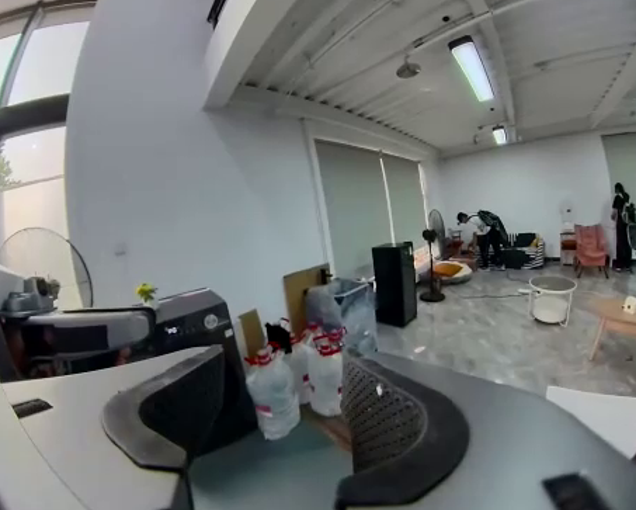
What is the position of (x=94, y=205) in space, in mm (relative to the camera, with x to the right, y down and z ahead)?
(-1562, -346, 973)

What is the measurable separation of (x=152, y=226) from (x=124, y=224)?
21.5 cm

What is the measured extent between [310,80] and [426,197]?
4059mm

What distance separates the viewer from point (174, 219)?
138.8 centimetres

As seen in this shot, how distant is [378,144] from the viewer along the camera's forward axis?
3.448 m

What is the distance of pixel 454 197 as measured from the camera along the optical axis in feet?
15.537

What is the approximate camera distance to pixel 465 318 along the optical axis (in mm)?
2580

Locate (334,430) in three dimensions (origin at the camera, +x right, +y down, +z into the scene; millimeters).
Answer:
(142, 1053, 1093)

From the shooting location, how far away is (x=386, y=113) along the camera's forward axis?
2833 mm

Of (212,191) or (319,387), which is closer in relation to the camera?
(319,387)

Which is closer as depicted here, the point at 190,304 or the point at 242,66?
the point at 190,304

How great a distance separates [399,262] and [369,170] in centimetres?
169.1

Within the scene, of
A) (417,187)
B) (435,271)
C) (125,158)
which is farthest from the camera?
(417,187)

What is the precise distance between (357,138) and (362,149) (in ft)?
0.947

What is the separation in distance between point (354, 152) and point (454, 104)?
1.714 metres

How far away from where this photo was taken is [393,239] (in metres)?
3.846

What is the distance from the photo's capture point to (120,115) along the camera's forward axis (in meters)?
1.016

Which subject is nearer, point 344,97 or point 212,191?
point 212,191

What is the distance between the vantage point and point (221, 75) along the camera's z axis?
3.776 feet

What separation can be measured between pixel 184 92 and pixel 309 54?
1.167 metres

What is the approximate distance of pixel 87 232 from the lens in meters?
0.948

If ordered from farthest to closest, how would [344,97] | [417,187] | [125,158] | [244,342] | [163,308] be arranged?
1. [417,187]
2. [344,97]
3. [244,342]
4. [125,158]
5. [163,308]

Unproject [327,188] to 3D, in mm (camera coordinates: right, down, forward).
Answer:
(144, -861, 2725)
